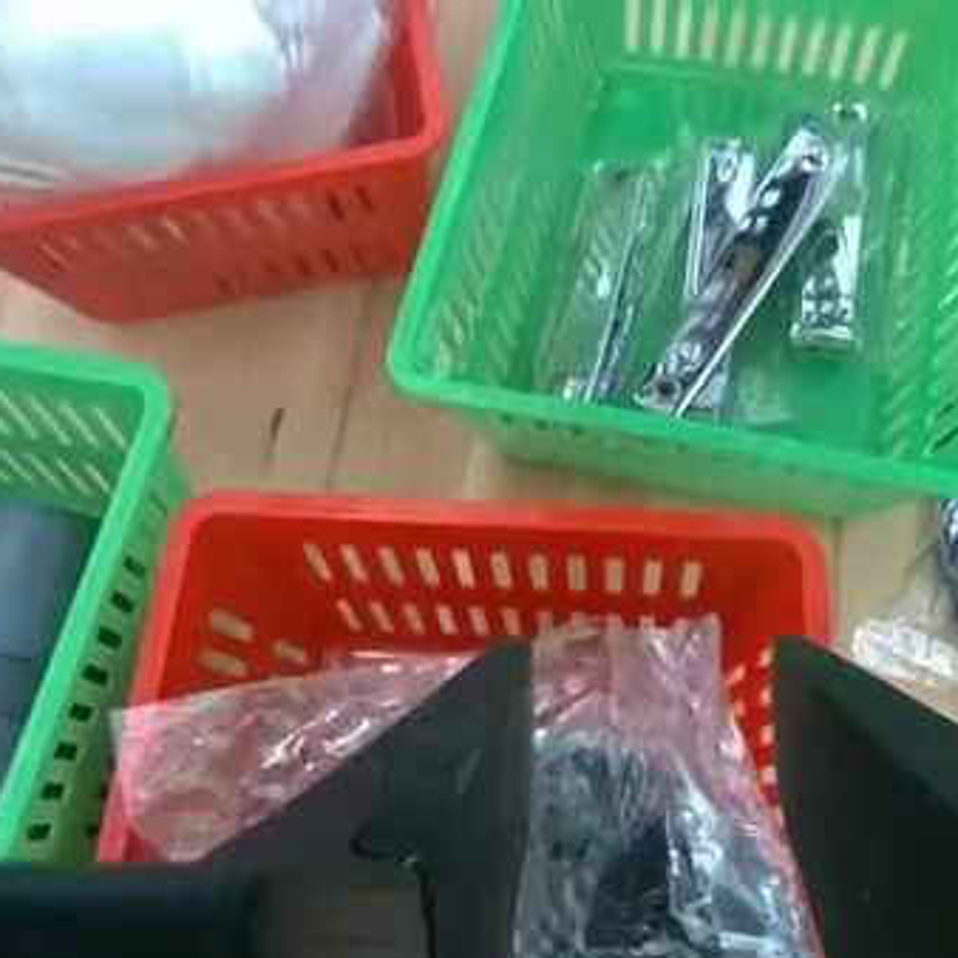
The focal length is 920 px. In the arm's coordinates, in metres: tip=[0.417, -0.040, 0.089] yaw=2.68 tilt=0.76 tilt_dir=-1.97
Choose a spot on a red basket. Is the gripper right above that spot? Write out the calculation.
Red basket: pixel (491, 579)
Going straight down, the gripper lands at: (654, 784)
Error right in the image ≈ -0.029 m
Error up in the image ≈ 0.031 m
Image right, in the arm's axes = (cos(yaw), sin(yaw)) = (cos(2.68), sin(2.68)) = (-0.895, 0.445)
Image up, in the arm's axes = (-sin(yaw), cos(yaw)) = (-0.445, -0.895)
Move = error right * image right + error up * image up = -0.029 * (-0.895, 0.445) + 0.031 * (-0.445, -0.895) = (0.012, -0.041) m
Goal = tip + move = (0.417, -0.040) + (0.012, -0.041) = (0.429, -0.081) m
Length of the move = sqrt(0.012^2 + (-0.041)^2) = 0.043 m
Lined up (within 0.02 m)? 0.043 >= 0.02, so no
